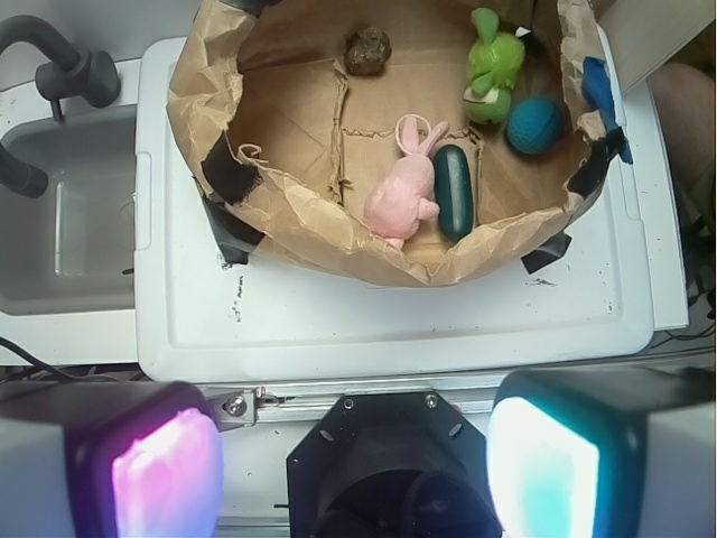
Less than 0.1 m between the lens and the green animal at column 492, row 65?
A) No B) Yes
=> A
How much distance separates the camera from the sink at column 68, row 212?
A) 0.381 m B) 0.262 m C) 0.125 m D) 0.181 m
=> A
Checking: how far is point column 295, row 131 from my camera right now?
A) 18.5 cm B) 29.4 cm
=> B
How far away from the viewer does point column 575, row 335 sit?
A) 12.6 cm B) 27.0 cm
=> B
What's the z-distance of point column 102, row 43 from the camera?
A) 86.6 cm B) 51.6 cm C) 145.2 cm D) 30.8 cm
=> D
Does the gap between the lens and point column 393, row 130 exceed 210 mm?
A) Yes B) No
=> A
